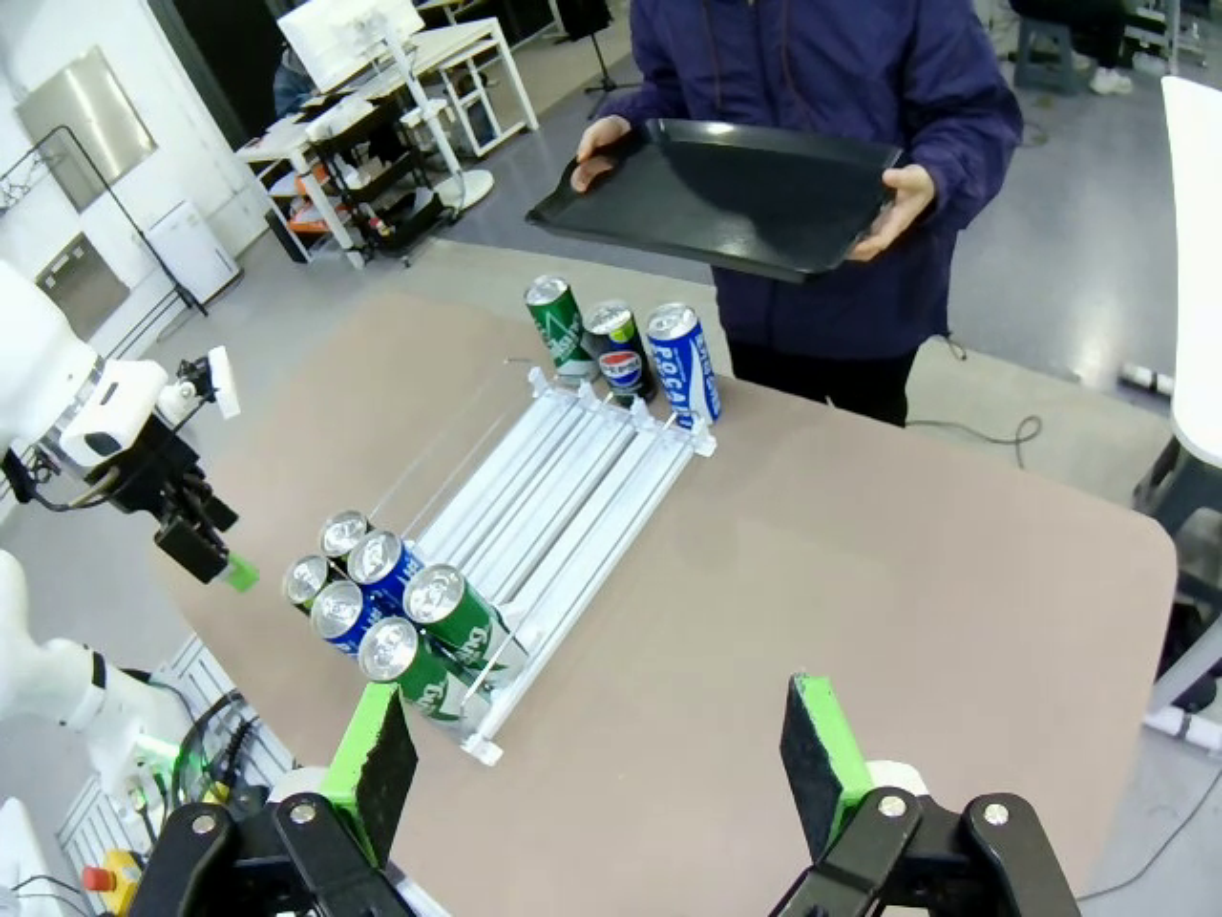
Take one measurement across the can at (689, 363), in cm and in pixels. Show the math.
True size: about 5.1 cm
Edge pixels: (657, 372), (709, 358)
Apparent size = sqrt((709 - 657)^2 + (372 - 358)^2) = 54 px
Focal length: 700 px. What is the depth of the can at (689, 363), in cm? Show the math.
Depth = focal length * true size / apparent size = 700 * 5.1 / 54 = 66.1 cm
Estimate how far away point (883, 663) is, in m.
0.505
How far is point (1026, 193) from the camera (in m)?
1.956
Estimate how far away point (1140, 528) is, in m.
0.452
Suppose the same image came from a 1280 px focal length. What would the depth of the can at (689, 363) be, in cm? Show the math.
Depth = focal length * true size / apparent size = 1280 * 5.1 / 54 = 120.9 cm
